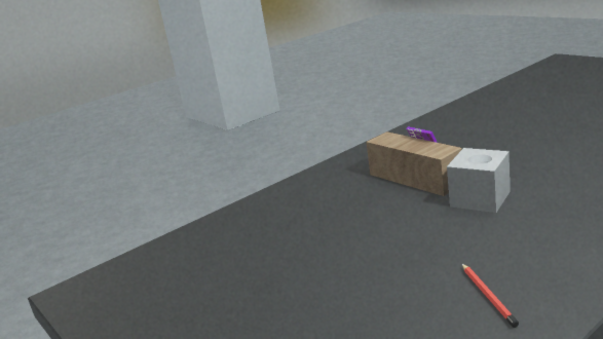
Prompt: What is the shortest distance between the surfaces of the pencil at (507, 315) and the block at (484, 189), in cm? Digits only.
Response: 12

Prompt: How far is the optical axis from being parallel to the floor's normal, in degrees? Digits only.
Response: 67

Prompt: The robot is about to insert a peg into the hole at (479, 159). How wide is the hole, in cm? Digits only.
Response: 3

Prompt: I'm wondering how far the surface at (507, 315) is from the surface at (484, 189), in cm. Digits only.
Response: 21

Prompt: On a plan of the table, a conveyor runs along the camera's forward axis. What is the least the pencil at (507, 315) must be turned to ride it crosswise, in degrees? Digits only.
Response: 79

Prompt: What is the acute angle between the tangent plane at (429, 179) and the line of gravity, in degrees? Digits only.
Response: 0

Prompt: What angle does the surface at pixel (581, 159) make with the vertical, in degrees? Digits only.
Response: 90

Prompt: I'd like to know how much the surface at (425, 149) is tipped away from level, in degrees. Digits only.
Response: 0

